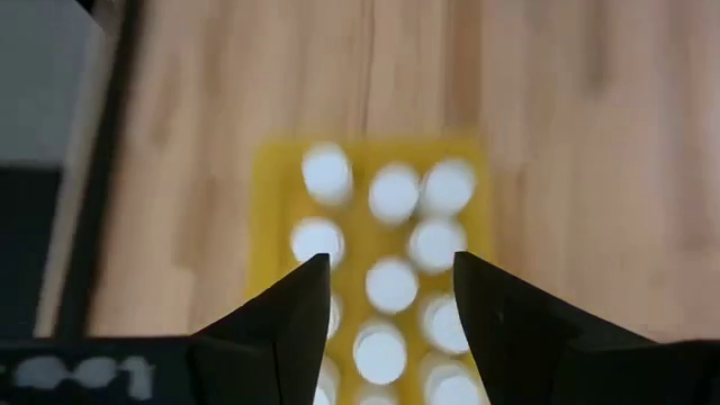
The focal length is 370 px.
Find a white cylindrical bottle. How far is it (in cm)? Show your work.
Position in the image: (378, 348)
Edge pixels: (353, 353), (406, 353)
Apparent size = 406 − 353 = 53 px
True size ≈ 3.6 cm
Distance = focal length × true size / apparent size = 370 × 3.6 / 53 = 25.1 cm
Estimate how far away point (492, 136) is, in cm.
34.4
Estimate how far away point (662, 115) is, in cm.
34.3
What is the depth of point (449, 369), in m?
0.251
